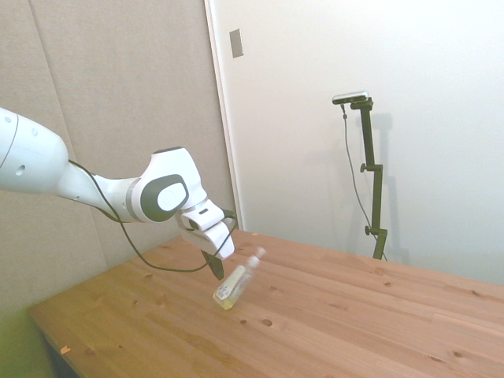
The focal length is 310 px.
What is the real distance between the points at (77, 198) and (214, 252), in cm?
29.4
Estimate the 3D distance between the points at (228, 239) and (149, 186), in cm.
20.3
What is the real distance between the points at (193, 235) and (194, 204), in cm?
10.9
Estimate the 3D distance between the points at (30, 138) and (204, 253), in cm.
45.2
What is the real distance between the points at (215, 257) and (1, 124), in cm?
49.1
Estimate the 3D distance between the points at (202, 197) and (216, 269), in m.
0.195
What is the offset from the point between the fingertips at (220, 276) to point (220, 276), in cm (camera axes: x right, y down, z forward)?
-0.1, -0.3, -1.1
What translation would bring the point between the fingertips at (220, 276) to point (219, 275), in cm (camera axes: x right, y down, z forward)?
-0.2, -0.8, -1.4
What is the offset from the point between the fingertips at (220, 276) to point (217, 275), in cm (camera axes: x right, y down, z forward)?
-0.6, -0.9, -1.8
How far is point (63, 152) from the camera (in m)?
0.473
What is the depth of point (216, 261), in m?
0.761
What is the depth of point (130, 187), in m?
0.614
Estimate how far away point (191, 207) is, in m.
0.680
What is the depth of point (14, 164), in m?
0.415
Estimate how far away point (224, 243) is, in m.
0.671
